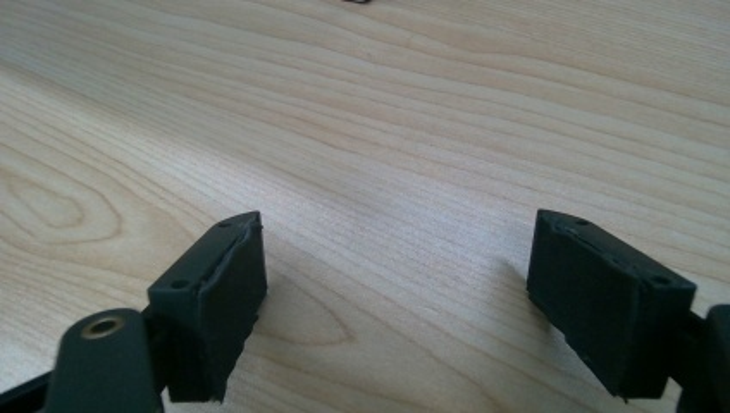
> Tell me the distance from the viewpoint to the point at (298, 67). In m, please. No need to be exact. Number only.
0.15
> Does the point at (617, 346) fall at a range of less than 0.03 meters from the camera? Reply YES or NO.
NO.
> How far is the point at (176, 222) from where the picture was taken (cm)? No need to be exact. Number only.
11
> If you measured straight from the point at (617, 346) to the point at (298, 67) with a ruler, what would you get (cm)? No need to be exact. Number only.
13
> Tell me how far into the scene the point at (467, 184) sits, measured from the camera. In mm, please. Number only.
121
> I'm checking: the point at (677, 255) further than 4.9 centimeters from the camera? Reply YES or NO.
YES.
